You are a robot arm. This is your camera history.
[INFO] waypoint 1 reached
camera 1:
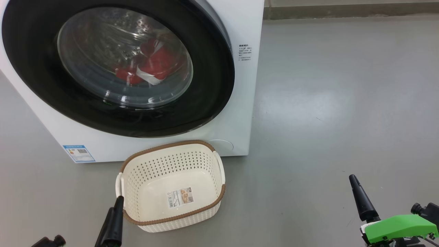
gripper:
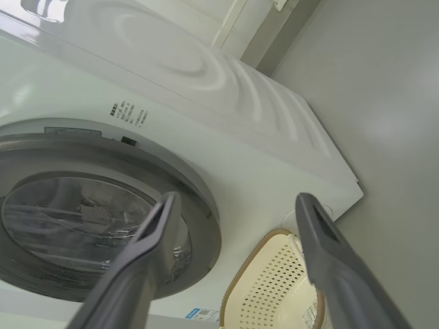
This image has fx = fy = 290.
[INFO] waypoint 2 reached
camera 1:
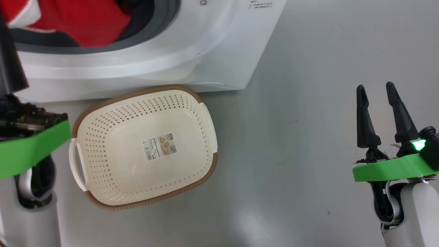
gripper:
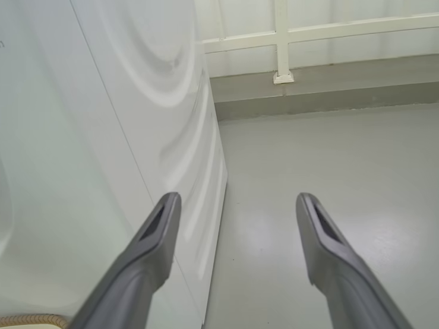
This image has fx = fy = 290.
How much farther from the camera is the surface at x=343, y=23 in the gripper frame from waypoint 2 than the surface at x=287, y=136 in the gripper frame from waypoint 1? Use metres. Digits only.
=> 0.414
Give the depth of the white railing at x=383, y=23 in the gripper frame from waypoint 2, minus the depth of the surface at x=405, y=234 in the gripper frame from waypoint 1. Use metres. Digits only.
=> 0.487
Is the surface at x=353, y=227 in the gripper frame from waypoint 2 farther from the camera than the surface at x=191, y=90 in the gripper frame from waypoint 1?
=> yes
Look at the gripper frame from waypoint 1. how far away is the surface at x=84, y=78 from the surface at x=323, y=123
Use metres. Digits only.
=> 0.643
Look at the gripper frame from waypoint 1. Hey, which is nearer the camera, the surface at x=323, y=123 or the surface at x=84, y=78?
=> surface at x=84, y=78
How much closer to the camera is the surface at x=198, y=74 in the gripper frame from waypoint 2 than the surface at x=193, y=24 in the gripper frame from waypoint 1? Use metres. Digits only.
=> 0.739
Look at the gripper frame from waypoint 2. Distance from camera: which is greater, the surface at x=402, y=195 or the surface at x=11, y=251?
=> surface at x=402, y=195
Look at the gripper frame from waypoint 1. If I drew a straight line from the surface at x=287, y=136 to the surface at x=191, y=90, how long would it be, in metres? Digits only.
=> 0.219
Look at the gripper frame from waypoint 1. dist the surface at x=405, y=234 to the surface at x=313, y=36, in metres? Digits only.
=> 0.807
